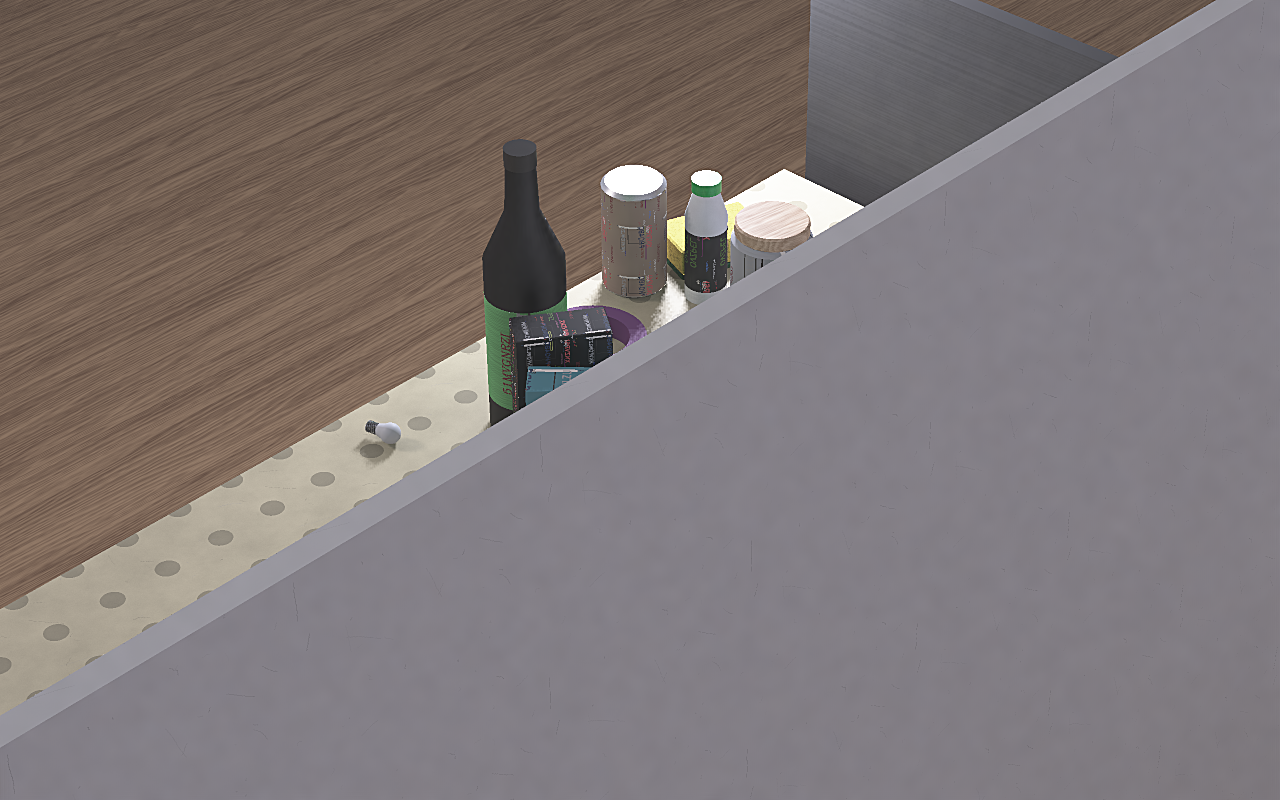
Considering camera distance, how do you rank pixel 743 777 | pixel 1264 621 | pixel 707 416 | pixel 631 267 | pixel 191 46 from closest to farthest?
1. pixel 707 416
2. pixel 743 777
3. pixel 1264 621
4. pixel 631 267
5. pixel 191 46

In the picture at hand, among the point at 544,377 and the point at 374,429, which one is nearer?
the point at 544,377

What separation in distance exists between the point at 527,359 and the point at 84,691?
39.29 inches

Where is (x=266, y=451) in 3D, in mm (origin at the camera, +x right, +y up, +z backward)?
(-503, -69, -3678)

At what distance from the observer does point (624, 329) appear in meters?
2.686

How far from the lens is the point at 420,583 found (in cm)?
158.6

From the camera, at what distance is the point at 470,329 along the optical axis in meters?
3.912

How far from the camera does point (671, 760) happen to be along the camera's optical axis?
187.4 centimetres

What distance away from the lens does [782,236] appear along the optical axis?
2.597m

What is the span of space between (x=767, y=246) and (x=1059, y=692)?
54.9 cm

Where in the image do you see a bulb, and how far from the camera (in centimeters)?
[384, 431], 255.4 centimeters

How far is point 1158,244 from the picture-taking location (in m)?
2.087

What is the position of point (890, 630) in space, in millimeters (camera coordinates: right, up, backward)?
(186, -171, -2027)

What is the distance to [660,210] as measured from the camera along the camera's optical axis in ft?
8.902

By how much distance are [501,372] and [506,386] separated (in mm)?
15

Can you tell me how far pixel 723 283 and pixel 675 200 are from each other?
1.459m

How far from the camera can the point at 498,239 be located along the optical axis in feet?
8.056

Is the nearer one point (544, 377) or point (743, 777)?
point (743, 777)
